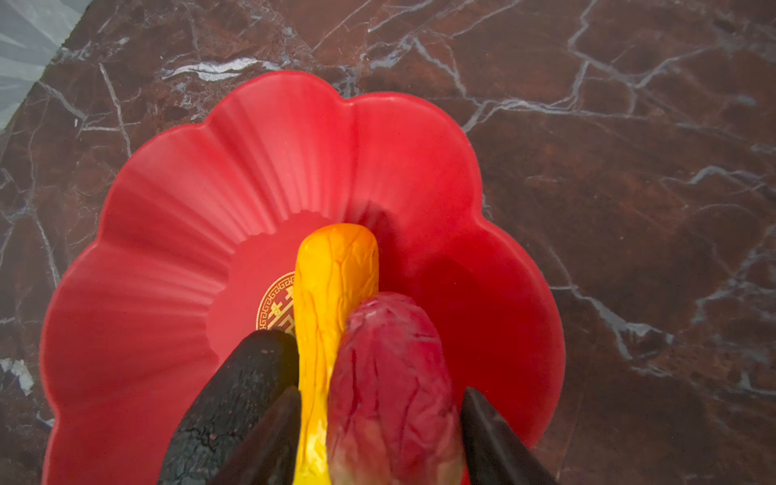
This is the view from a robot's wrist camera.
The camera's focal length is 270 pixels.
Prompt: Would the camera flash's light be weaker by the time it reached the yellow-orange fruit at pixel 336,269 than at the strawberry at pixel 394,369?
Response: yes

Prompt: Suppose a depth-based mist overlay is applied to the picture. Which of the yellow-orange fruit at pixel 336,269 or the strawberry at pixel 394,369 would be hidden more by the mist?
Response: the yellow-orange fruit

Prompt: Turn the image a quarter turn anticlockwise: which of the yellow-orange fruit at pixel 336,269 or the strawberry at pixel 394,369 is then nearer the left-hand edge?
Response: the yellow-orange fruit

